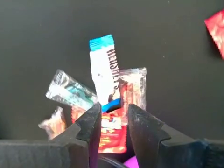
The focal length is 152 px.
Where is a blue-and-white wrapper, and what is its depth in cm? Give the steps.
Pixel: (103, 66)
Edge pixels: (99, 37), (110, 101)
Size in the image = √((110 − 99)² + (101 − 37)²) = 65 px
Physical size ≈ 8.1 cm
Depth = focal length × physical size / size in the image = 152 × 8.1 / 65 = 18.9 cm
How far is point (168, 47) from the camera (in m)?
0.19
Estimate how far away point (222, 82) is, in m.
0.22
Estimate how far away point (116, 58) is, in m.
0.18
